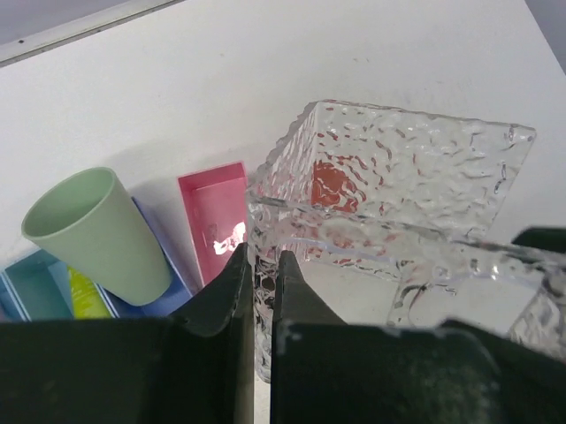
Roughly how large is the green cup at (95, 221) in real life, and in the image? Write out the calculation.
True size ≈ 13.1 cm
Opposite edges: (49, 191), (168, 268)
Size in pixels = √((168 - 49)² + (268 - 191)²) = 142 px
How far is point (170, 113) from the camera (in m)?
0.45
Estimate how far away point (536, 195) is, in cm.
46.8
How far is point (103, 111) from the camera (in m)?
0.44
